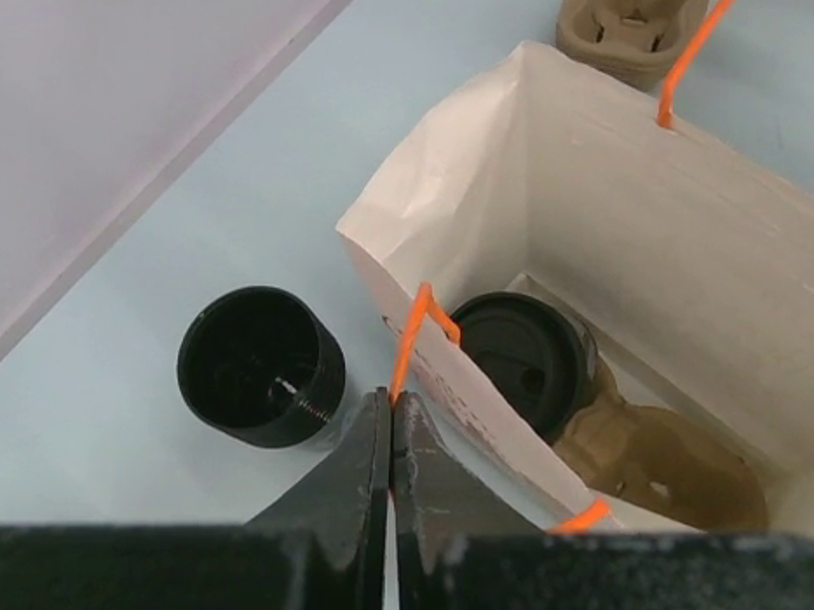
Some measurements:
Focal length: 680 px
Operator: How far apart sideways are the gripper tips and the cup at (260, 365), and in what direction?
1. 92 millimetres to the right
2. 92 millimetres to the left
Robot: 2
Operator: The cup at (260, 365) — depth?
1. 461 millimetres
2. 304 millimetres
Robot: 1
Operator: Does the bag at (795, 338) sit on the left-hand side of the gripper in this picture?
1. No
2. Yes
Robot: 1
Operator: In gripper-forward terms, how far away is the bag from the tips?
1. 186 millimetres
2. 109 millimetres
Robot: 2
